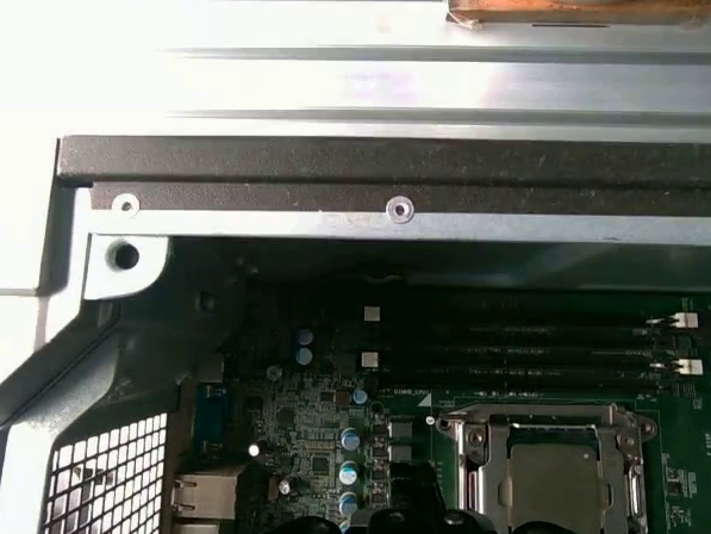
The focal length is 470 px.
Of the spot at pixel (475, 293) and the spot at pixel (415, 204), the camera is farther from the spot at pixel (475, 293).
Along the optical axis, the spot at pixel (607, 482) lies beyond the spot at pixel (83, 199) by 12.1 centimetres.
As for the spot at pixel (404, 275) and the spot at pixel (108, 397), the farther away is the spot at pixel (404, 275).
